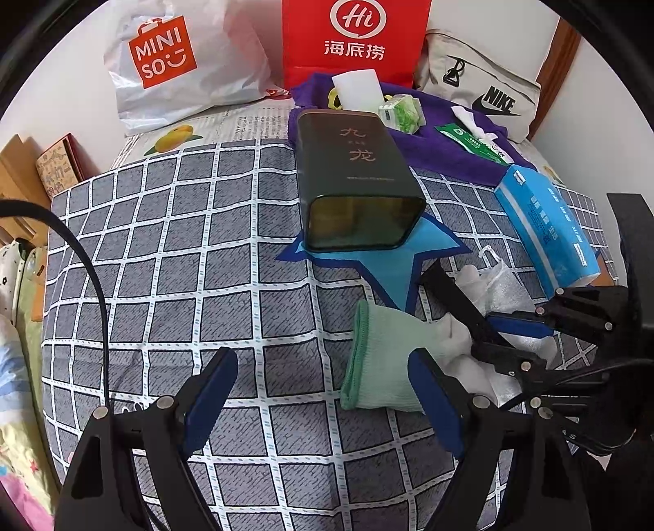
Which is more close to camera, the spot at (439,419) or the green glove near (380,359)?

the spot at (439,419)

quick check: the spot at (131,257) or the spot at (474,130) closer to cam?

the spot at (131,257)

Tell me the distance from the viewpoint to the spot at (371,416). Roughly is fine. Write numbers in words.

fourteen centimetres

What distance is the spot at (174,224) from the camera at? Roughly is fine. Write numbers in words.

nineteen centimetres

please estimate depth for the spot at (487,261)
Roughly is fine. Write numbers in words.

twenty centimetres

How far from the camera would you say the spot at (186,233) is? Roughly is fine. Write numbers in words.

nineteen centimetres

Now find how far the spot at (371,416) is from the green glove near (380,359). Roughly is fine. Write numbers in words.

four centimetres

